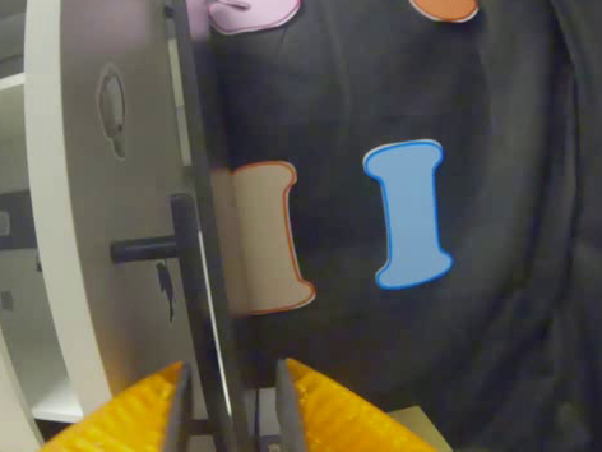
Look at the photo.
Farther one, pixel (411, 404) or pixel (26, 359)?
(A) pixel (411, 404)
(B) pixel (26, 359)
(A) pixel (411, 404)

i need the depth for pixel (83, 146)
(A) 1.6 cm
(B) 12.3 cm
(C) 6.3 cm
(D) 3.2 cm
(B) 12.3 cm

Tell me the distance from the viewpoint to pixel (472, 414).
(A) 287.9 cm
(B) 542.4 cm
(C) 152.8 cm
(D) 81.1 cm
(D) 81.1 cm

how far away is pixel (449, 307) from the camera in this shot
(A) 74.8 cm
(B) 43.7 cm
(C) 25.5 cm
(A) 74.8 cm

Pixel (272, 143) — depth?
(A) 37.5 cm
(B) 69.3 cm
(B) 69.3 cm

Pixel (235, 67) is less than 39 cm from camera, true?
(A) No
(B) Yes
(A) No

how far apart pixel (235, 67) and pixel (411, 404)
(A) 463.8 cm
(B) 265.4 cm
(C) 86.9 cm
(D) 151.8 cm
(C) 86.9 cm

